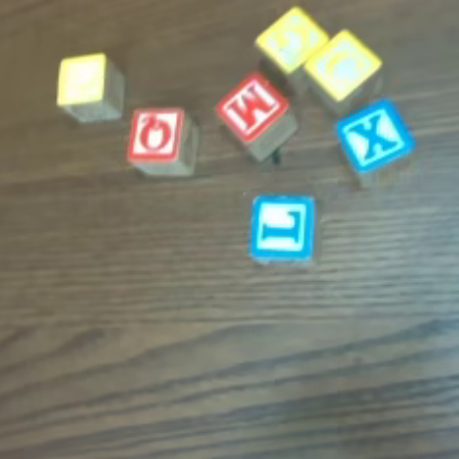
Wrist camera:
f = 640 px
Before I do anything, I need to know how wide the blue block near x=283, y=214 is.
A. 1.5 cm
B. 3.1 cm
B.
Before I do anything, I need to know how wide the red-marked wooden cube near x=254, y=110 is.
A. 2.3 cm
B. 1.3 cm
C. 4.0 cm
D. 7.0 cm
C.
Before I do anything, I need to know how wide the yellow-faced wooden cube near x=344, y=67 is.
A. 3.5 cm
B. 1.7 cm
A.
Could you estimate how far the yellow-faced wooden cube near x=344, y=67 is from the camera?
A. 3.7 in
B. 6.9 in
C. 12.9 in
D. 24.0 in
C.
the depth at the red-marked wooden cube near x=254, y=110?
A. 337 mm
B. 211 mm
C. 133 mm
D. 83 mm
A.
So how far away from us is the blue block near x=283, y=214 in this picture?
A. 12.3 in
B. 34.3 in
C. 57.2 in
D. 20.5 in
A.
